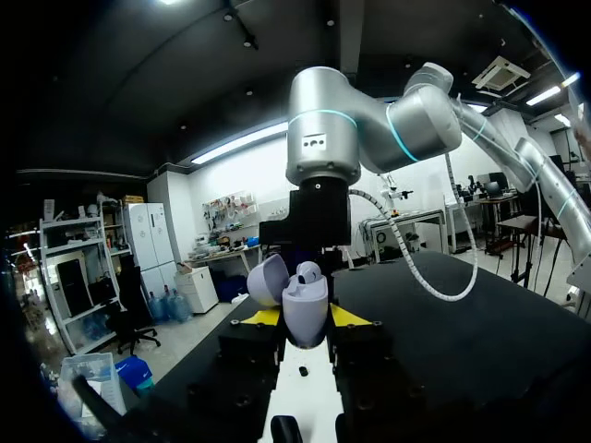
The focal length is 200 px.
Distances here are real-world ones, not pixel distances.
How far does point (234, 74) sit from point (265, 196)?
6.981 feet

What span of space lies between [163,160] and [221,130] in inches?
56.97

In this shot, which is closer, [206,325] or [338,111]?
[338,111]

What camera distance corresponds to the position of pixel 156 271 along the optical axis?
2.39m

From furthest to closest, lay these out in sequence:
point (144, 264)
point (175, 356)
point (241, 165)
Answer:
point (241, 165), point (144, 264), point (175, 356)

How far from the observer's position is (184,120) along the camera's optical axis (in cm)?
253.6

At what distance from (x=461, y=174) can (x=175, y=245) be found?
5.23 metres

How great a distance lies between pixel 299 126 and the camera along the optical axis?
21.0 centimetres

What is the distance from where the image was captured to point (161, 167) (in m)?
2.84

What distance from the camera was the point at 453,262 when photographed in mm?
450

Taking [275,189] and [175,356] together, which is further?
[275,189]

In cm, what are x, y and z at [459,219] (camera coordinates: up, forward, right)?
(23.3, 270.3, 266.4)

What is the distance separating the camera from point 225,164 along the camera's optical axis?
333.7 centimetres

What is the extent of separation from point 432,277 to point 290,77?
10.750ft

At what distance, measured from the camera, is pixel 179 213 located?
3096mm

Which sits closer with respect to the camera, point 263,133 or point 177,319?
point 177,319

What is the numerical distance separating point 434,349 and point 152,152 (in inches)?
179.15

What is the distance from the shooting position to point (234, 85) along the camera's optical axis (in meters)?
2.22

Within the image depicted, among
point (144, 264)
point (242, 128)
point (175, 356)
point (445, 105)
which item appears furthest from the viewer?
point (242, 128)

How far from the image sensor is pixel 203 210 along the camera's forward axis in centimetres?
342.7

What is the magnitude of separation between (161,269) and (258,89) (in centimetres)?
334.1

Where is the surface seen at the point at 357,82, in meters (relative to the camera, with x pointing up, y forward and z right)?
(2.399, 2.372, 0.780)

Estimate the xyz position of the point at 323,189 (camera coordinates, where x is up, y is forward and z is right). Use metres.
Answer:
(0.046, 0.207, 0.016)
